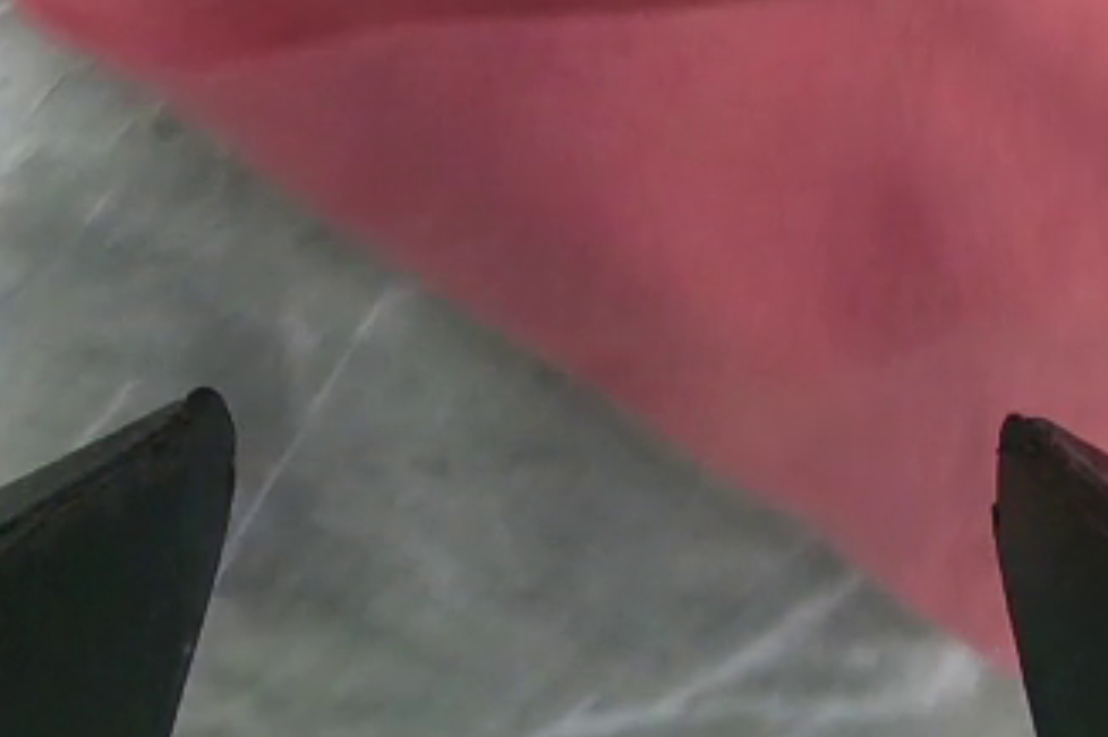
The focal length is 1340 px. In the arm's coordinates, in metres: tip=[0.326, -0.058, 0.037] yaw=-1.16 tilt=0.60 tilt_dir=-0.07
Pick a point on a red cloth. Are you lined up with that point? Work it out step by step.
Red cloth: pixel (875, 110)
Going straight down, the gripper lands at: (558, 349)
Error right in the picture: about 0.040 m
Error up in the picture: about 0.030 m
Picture right, in the arm's axes = (cos(yaw), sin(yaw)) = (cos(-1.16), sin(-1.16)) = (0.399, -0.917)
Picture up, in the arm's axes = (-sin(yaw), cos(yaw)) = (0.917, 0.399)
Move = error right * picture right + error up * picture up = 0.040 * (0.399, -0.917) + 0.030 * (0.917, 0.399) = (0.043, -0.025) m
Target = tip + move = (0.326, -0.058) + (0.043, -0.025) = (0.369, -0.083) m
Distance to move = sqrt(0.043^2 + (-0.025)^2) = 0.050 m
Lined up (within 0.02 m)? 0.050 >= 0.02, so no
